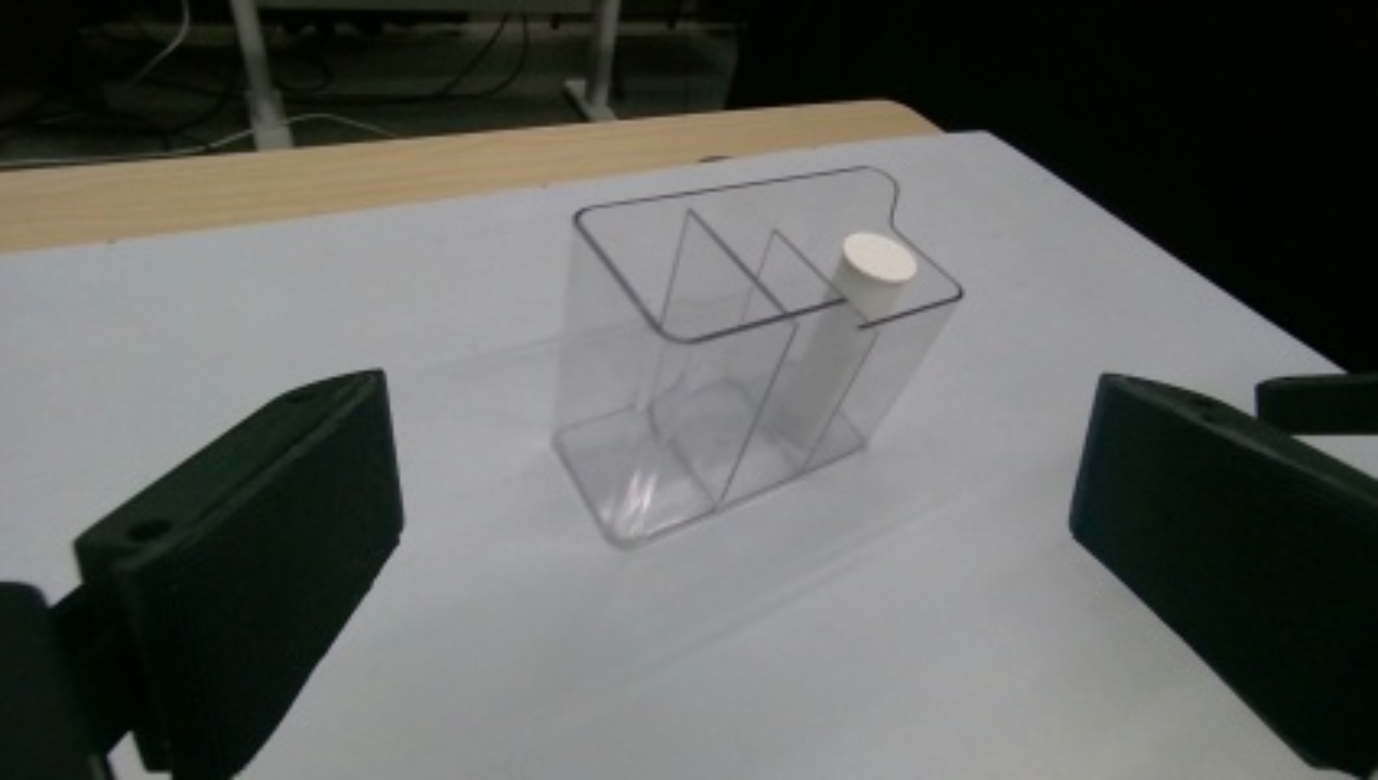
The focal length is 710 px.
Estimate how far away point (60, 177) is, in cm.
35.0
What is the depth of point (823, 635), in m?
0.24
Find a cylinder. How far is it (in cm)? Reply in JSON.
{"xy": [875, 274], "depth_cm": 23.4}
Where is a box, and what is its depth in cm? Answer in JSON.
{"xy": [651, 440], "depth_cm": 20.8}
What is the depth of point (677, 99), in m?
1.99
